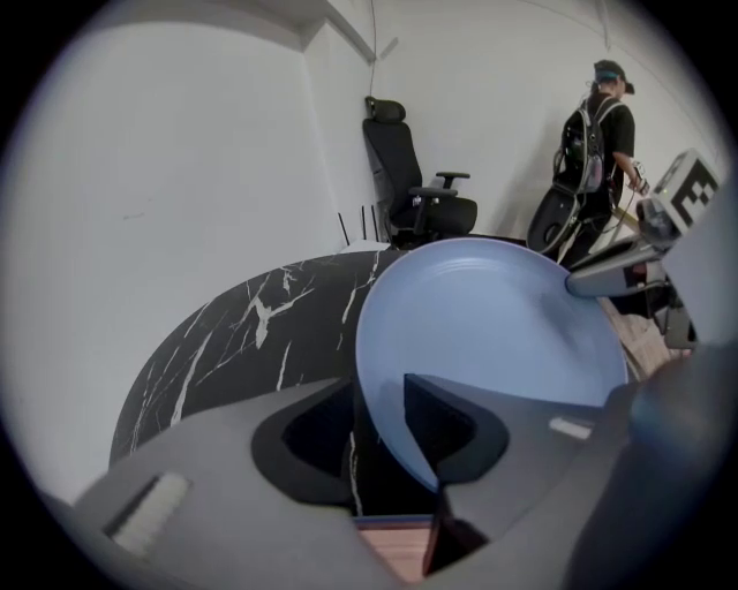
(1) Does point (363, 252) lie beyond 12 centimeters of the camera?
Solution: Yep.
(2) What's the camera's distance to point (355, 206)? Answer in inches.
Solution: 32.0 inches.
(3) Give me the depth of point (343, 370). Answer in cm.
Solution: 13.7 centimeters.
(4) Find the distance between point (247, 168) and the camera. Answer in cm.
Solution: 31.8 centimeters.
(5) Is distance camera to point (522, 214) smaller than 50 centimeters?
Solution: Nope.
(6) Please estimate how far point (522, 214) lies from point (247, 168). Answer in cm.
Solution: 168.2 centimeters.
